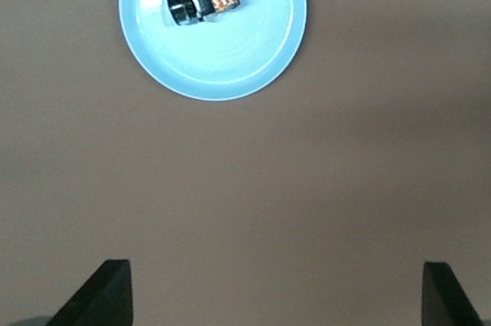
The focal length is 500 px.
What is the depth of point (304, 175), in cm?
54.5
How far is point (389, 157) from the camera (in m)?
0.546
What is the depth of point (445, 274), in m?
0.139
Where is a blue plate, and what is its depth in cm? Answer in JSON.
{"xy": [223, 57], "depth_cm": 51.1}
